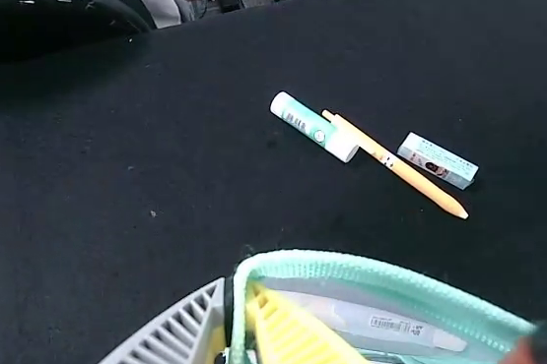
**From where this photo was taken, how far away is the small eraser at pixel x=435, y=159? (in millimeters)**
Somewhere near 297 mm.

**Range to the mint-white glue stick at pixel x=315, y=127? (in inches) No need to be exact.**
The mint-white glue stick at pixel x=315, y=127 sits about 12 in away.

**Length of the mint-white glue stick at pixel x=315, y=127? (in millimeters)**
Maybe 67 mm.

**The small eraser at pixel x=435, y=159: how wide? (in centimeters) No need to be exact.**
Looks like 2 cm.

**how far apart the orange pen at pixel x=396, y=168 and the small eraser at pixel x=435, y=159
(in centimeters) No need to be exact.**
I'd say 3 cm.

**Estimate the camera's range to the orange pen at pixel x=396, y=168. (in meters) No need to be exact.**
The camera is 0.30 m from the orange pen at pixel x=396, y=168.

